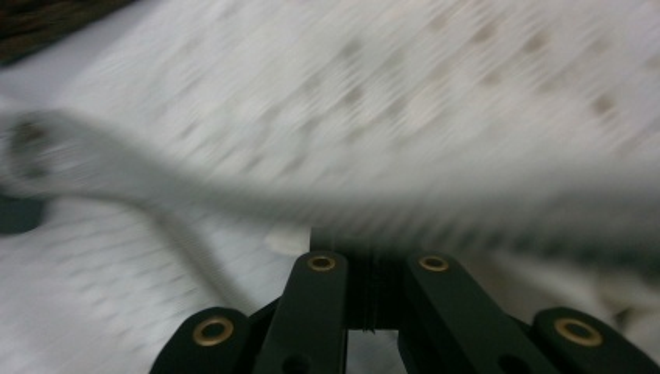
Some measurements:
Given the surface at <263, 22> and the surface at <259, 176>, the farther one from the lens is the surface at <263, 22>.
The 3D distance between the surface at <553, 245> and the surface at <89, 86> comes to 0.187 metres.
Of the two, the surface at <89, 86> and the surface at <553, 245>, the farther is the surface at <89, 86>.
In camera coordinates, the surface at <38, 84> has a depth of 0.148 metres.
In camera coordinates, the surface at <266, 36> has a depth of 0.165 metres.
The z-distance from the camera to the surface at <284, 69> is 0.154 metres.
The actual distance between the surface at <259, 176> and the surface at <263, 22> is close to 0.100 metres.
